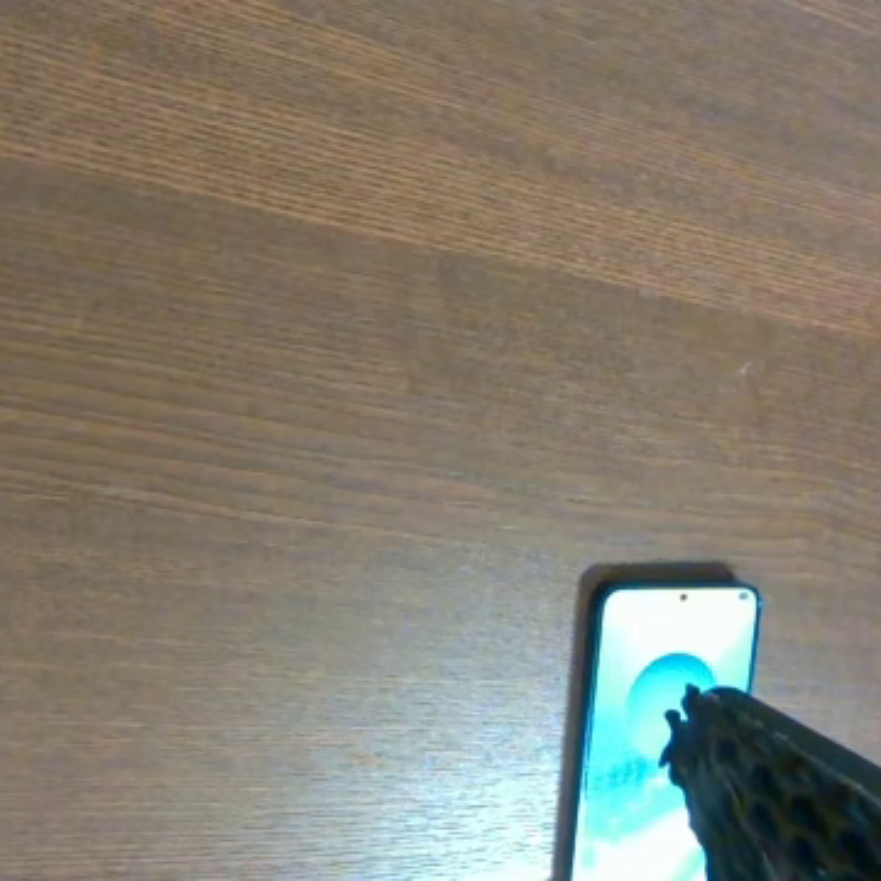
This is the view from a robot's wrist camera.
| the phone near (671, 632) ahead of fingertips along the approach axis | 181 millimetres |
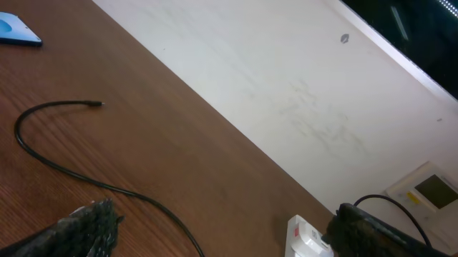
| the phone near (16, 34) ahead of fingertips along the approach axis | 306 millimetres |
